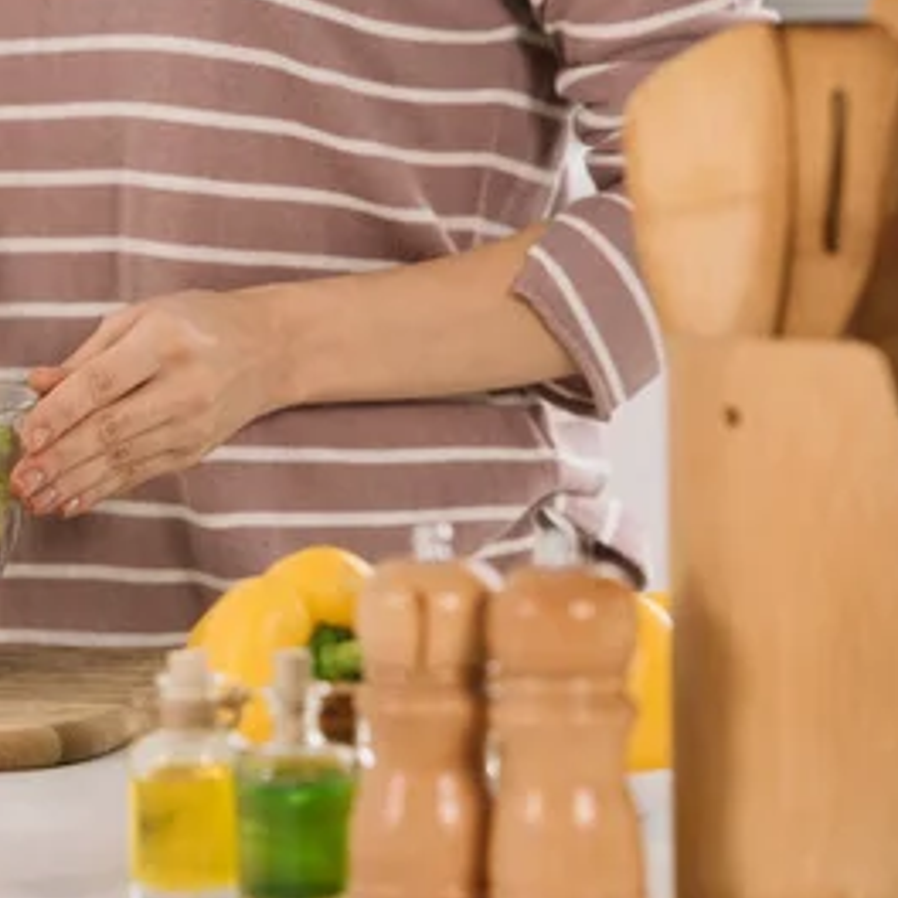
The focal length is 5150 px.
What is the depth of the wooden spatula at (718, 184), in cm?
180.8
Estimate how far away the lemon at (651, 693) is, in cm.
206.4
